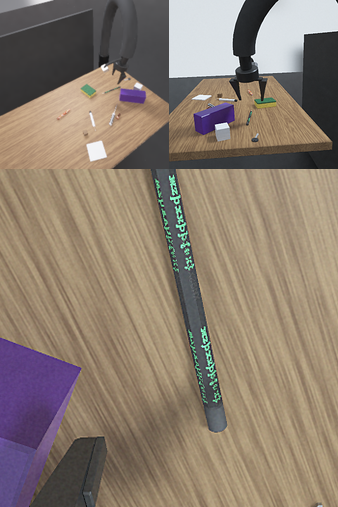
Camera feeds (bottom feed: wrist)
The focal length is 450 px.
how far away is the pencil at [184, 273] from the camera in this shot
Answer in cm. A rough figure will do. About 19 cm
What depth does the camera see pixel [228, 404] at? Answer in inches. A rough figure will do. About 8 in
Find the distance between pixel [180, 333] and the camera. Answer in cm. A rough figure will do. About 20 cm
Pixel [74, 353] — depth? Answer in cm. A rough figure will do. About 21 cm
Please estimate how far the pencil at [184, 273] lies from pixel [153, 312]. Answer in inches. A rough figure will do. About 1 in
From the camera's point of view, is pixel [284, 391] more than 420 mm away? No
